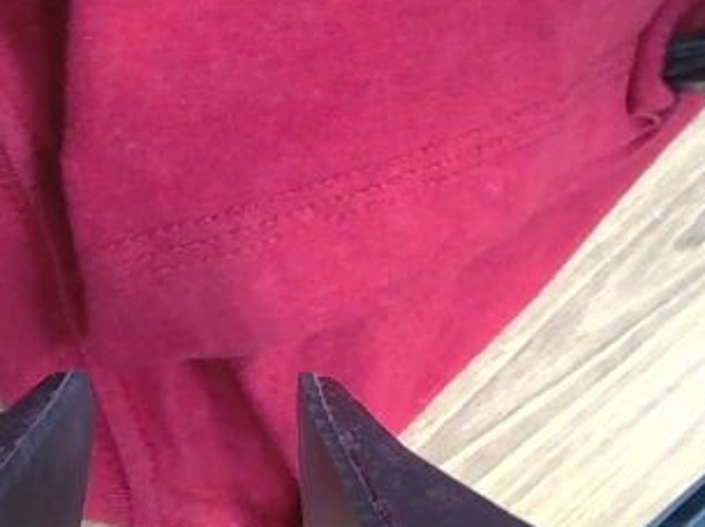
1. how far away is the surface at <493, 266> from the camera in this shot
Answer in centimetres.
Looks like 22.4cm.
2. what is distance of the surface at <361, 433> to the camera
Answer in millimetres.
The surface at <361, 433> sits about 112mm away.
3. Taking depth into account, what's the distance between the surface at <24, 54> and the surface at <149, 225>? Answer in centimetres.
Straight line: 3.5cm.
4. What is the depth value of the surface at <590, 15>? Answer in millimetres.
It's roughly 203mm from the lens.
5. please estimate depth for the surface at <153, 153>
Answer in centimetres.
I'd say 15.3cm.
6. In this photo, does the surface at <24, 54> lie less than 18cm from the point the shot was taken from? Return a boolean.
true
